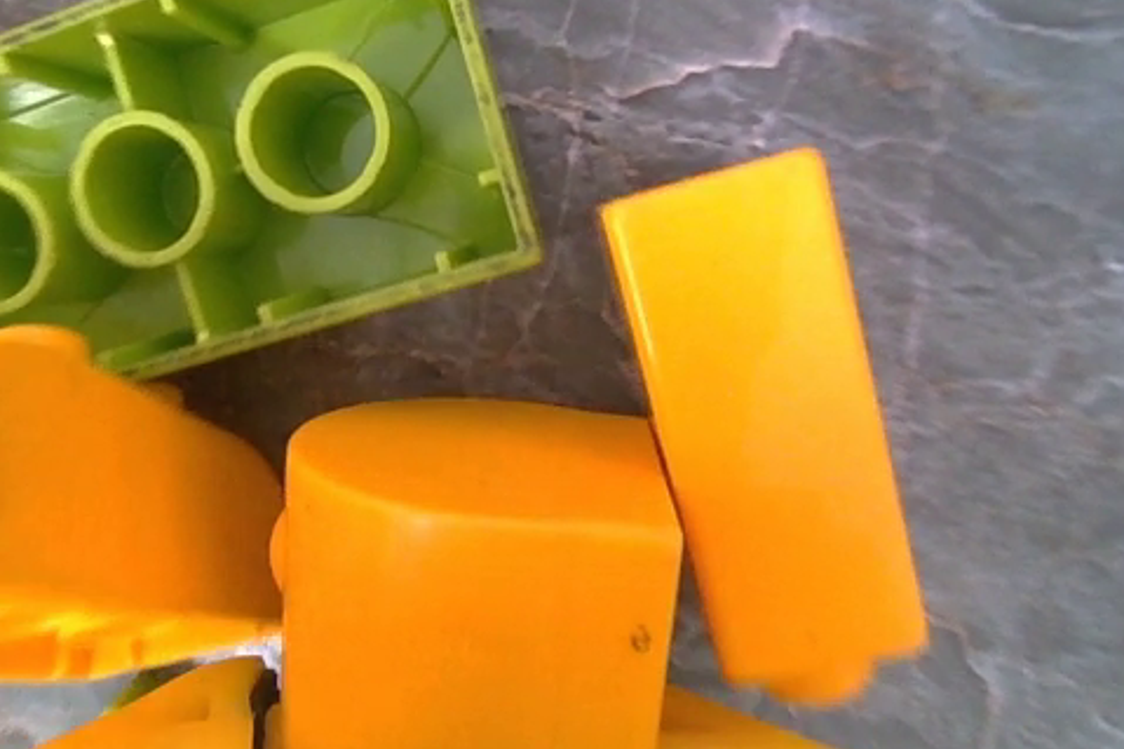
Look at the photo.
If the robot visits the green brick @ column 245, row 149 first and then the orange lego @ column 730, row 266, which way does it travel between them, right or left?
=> Right
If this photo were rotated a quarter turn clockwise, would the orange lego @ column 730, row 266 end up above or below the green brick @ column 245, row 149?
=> Below
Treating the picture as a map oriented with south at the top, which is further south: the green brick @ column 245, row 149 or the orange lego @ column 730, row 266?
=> The green brick
